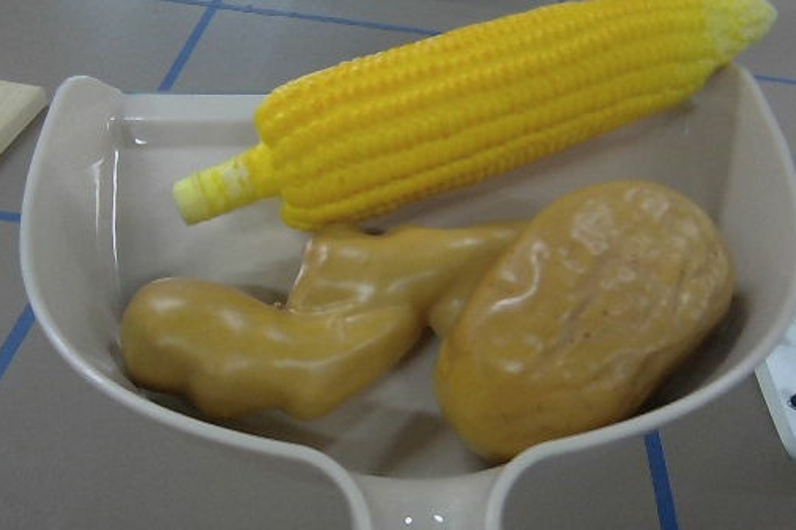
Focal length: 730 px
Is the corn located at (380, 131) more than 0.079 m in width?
No.
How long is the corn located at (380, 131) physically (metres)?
0.19
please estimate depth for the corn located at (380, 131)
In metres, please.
0.20
